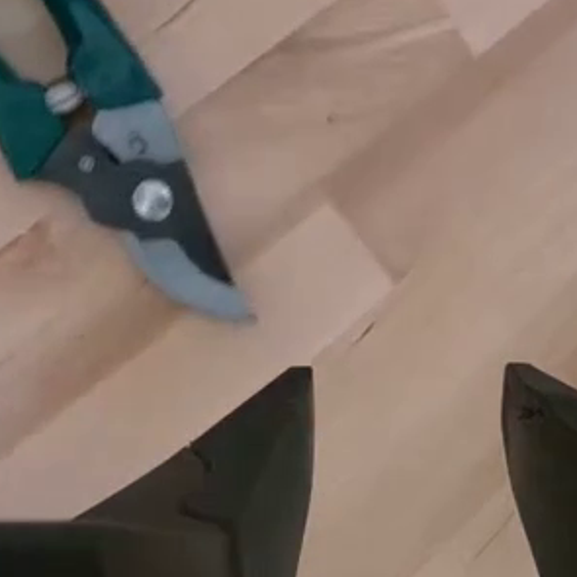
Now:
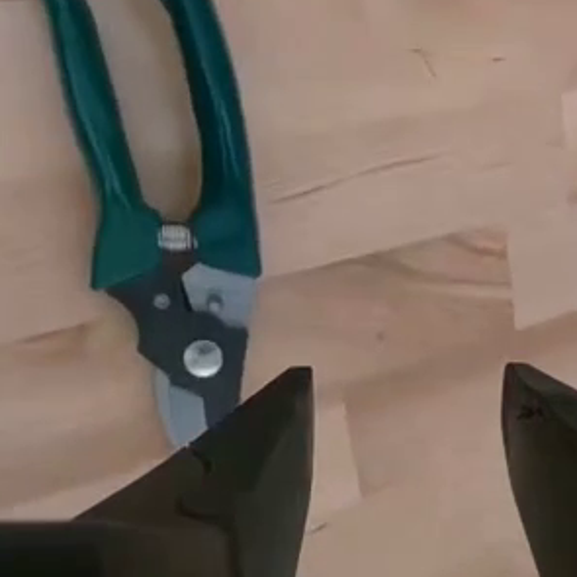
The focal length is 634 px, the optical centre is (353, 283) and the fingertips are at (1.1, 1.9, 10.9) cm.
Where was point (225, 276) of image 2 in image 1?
[130, 112]
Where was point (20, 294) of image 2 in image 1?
out of view
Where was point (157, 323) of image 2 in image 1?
[93, 186]
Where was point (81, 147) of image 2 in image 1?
out of view
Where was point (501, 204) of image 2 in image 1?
out of view
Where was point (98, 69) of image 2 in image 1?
out of view
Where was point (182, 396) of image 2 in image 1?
[156, 246]
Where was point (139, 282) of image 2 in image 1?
[57, 155]
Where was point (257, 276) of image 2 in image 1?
[160, 100]
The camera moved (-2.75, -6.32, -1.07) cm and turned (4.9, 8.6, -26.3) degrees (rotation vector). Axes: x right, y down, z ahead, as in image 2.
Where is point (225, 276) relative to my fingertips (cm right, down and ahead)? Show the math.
Match in image 1: (130, 112)
Lens distortion: small
Without the rotation = (130, 112) rotated by (-4.9, -8.6, 26.3) degrees = (120, 55)
Disparity in y = 55 - 276 = -221 px
Pixels from centre = 55 - 283 = -228 px
Depth = (focal length × move down - pixels from centre × move ahead) / disparity = (634 × (-6.32) - (-228) × (-1.07)) / (-221) = (-4006.88 - 243.96) / (-221) = -4250.84 / (-221) = 19.2 cm
Right of the camera = (x - centre x) × depth / focal length = (225 - 353) × 19.2 / 634 = -3.9 cm
Down from the camera = (y - centre y) × depth / focal length = (276 - 283) × 19.2 / 634 = -0.2 cm
From the fingertips = (right, down, depth) - fingertips = (-3.9, -0.2, 19.2) - (1.1, 1.9, 10.9) = (-5.0, -2.1, 8.3) cm
Between the fingers? no
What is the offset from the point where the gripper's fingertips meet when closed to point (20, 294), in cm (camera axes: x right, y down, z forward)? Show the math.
Match in image 1: out of view, so can't triangulate
Depth ≈ 18.3 cm
Right of the camera = (x - centre x) × depth / focal length = (20 - 353) × 18.3 / 634 = -9.6 cm
Down from the camera = (y - centre y) × depth / focal length = (294 - 283) × 18.3 / 634 = 0.3 cm
From the fingertips = (right, down, depth) - fingertips = (-9.6, 0.3, 18.3) - (1.1, 1.9, 10.9) = (-10.7, -1.6, 7.4) cm
Between the fingers? no
